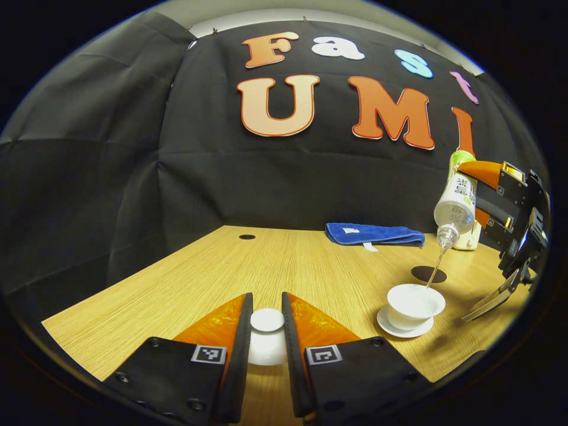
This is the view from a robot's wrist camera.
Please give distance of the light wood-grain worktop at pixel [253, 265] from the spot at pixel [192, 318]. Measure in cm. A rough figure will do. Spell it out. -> twenty-two centimetres
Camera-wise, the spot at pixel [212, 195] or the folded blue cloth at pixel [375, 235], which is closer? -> the folded blue cloth at pixel [375, 235]
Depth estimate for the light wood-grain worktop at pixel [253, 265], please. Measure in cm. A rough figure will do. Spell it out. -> forty centimetres
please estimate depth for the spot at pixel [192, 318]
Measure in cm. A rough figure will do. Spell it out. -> nineteen centimetres
